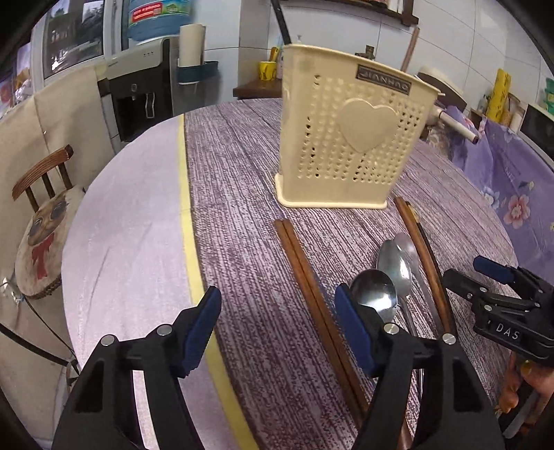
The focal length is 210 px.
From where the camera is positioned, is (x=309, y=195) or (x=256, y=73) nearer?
(x=309, y=195)

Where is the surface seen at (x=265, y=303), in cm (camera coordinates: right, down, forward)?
(-0.9, 5.1, 14.6)

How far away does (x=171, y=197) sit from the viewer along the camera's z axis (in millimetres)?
213

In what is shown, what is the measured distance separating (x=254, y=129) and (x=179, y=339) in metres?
0.363

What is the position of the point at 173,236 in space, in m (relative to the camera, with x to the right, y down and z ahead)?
(-0.095, 0.004, 0.178)

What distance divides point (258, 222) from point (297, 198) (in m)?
0.048

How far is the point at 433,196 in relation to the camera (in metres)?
0.268

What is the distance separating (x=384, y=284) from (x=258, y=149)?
250 mm

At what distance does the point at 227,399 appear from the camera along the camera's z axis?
9.8 centimetres

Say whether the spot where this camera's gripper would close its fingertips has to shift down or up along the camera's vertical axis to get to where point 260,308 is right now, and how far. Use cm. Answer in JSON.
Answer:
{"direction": "down", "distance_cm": 1.9}

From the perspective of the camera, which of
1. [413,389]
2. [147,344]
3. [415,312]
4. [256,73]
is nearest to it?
[147,344]

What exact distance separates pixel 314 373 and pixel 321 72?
204 mm

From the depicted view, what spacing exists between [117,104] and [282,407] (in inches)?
39.79

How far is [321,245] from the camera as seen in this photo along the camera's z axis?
186 mm

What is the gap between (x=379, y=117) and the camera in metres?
0.143

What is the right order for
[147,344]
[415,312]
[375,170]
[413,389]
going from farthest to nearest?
[375,170], [415,312], [413,389], [147,344]

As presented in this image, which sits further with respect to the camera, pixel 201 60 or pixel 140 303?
pixel 201 60

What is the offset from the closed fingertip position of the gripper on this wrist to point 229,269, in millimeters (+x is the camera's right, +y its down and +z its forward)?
(-37, -6, 32)

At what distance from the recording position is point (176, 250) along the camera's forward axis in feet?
0.553

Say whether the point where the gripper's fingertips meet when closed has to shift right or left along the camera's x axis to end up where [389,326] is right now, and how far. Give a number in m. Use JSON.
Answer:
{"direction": "right", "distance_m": 0.046}

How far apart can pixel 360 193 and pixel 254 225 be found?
0.117 metres

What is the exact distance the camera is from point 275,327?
0.442 feet

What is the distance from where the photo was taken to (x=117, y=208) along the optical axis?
0.645 ft

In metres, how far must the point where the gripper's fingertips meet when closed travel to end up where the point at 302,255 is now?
0.052

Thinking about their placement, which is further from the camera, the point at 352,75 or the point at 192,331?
the point at 352,75

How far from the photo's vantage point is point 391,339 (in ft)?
0.215

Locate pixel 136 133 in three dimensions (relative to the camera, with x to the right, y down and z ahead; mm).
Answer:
(-596, -420, 682)
